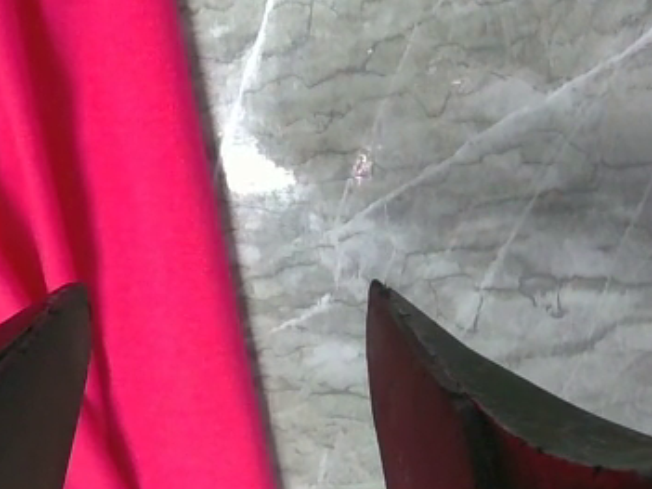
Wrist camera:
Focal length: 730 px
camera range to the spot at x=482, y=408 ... 9 cm
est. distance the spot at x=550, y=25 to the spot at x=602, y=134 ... 3 cm
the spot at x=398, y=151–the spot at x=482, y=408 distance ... 10 cm
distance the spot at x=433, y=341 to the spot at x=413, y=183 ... 7 cm
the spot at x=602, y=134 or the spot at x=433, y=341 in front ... the spot at x=433, y=341
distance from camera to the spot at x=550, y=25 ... 16 cm
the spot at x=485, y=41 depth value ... 17 cm
